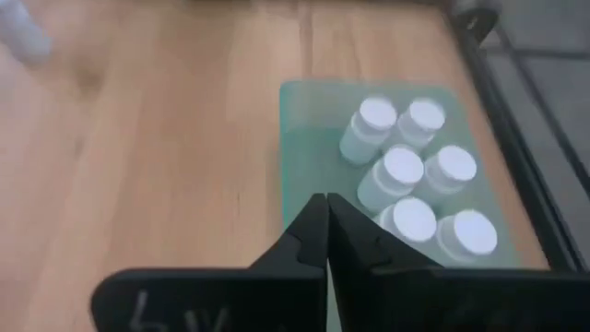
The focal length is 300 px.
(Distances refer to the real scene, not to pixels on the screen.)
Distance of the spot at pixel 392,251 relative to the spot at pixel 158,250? 0.236 metres
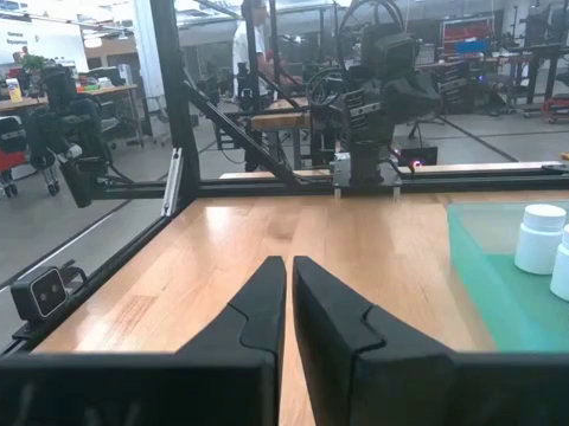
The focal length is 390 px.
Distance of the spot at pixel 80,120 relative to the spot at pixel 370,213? 0.562 metres
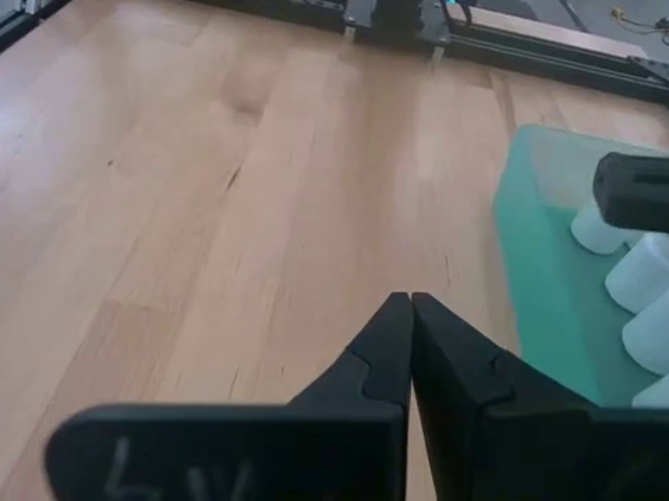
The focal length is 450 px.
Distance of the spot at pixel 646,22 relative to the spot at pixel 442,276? 4.086 metres
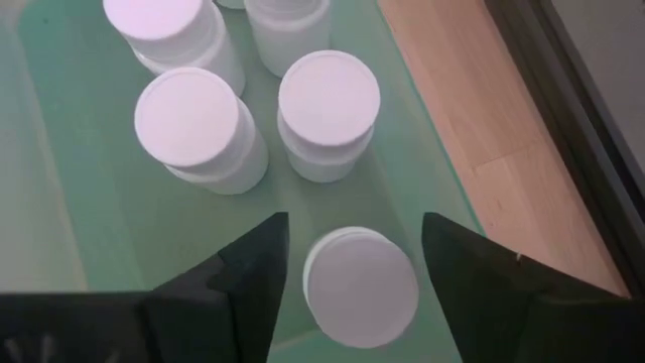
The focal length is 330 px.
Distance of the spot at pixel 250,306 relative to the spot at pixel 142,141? 0.062 metres
